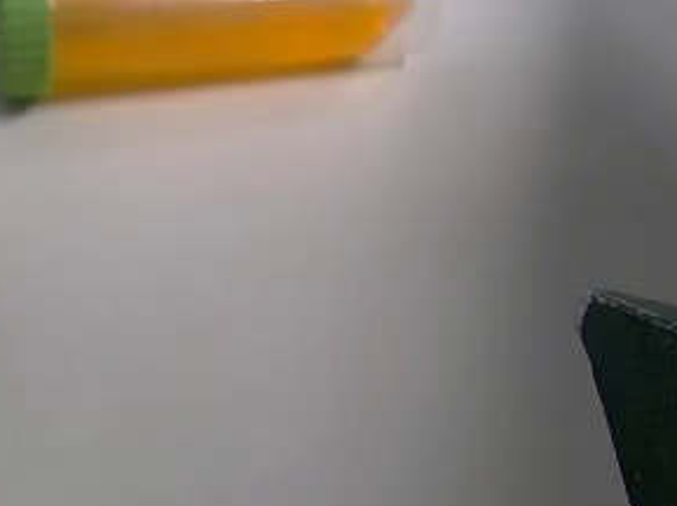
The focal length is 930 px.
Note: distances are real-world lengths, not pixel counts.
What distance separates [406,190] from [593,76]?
8.1 cm

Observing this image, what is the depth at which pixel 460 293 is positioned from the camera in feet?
0.696

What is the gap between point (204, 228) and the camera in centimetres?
20.7

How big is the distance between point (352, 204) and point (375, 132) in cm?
2.7

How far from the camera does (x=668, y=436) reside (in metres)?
0.090

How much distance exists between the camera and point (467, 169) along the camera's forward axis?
24.0 cm

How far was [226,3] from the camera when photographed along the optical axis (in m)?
0.223

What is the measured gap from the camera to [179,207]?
0.209m

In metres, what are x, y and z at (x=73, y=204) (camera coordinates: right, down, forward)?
(-0.059, -0.011, 0.202)

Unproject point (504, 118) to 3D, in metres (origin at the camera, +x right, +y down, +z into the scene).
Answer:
(0.043, -0.036, 0.256)

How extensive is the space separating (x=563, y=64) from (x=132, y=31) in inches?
5.06

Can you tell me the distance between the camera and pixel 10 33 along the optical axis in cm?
19.8

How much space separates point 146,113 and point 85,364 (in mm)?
75

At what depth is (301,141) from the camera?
0.232 meters

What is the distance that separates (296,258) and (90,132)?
0.059 m

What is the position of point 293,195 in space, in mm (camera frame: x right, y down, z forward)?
(-11, -14, 220)

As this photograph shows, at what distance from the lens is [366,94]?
0.818 feet
